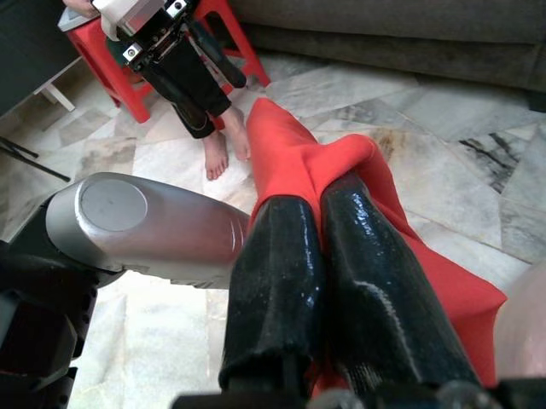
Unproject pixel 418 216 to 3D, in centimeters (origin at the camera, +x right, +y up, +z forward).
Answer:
(37.4, -3.9, 88.0)

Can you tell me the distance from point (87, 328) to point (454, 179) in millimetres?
903

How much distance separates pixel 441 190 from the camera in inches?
35.32

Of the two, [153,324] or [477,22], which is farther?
[153,324]

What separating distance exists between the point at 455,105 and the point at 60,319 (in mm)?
1116

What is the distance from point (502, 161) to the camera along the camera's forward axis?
88.3 centimetres

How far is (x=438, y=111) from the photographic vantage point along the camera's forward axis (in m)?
1.04

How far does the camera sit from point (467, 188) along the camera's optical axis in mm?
877

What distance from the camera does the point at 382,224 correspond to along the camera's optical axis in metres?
0.06

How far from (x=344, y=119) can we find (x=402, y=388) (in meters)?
1.16

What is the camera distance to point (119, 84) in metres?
1.56

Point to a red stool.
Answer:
(119, 72)

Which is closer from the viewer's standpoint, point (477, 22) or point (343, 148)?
point (343, 148)

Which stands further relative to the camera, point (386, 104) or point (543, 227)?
point (386, 104)

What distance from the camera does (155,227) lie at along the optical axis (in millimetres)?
290

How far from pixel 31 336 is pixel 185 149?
1309 millimetres

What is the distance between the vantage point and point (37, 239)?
0.861 feet

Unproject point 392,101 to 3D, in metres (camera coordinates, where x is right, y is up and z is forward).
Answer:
(0.390, 0.326, 1.120)
